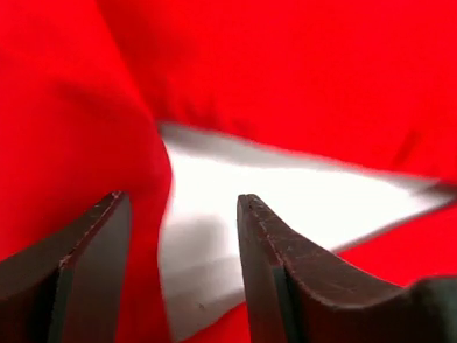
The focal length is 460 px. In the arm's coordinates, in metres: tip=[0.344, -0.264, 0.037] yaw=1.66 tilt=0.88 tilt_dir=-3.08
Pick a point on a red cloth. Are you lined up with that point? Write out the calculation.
Red cloth: pixel (366, 15)
Going straight down, the gripper lands at: (180, 193)
Error right in the picture ~ 0.067 m
Error up in the picture ~ 0.064 m
Picture right, in the arm's axes = (cos(yaw), sin(yaw)) = (cos(1.66), sin(1.66)) = (-0.089, 0.996)
Picture up, in the arm's axes = (-sin(yaw), cos(yaw)) = (-0.996, -0.089)
Move = error right * picture right + error up * picture up = 0.067 * (-0.089, 0.996) + 0.064 * (-0.996, -0.089) = (-0.070, 0.061) m
Target = tip + move = (0.344, -0.264) + (-0.070, 0.061) = (0.274, -0.203) m
Length of the move = sqrt((-0.070)**2 + 0.061**2) = 0.093 m
Lined up (within 0.02 m)? 0.093 >= 0.02, so no
